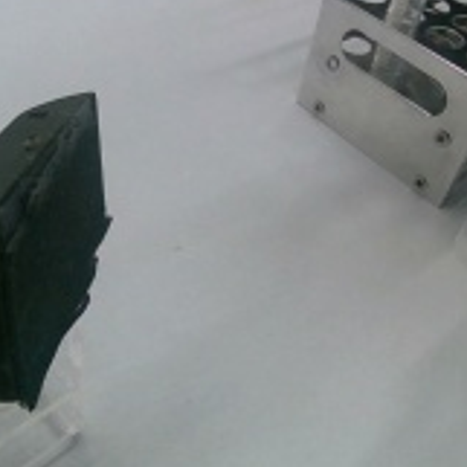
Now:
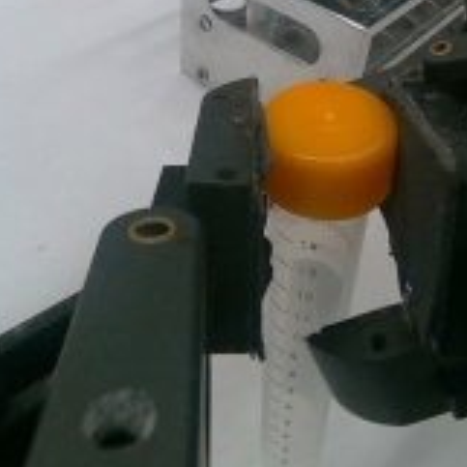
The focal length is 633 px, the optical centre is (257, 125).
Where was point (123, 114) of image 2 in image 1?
[245, 134]
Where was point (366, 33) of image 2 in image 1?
out of view
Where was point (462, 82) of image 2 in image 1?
moved
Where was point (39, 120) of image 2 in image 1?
[171, 129]
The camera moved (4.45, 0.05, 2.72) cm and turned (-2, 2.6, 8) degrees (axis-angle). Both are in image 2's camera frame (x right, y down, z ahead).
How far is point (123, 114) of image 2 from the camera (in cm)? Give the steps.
Match in image 1: (245, 134)
Lens distortion: small
Without the rotation = (245, 134) rotated by (2, -2.6, -8) degrees = (216, 116)
Shift in x = 216 - 123 = 93 px
Pixels from centre = 216 - 257 = -41 px
Depth = (focal length · move right - pixels from centre · move ahead) / shift = (633 · 4.45 - (-41) · 2.72) / 93 = (2816.85 - (-111.52)) / 93 = 2928.37 / 93 = 31.5 cm
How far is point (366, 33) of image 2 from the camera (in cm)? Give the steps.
Match in image 1: out of view, so can't triangulate
Depth by eye ≈ 24.9 cm
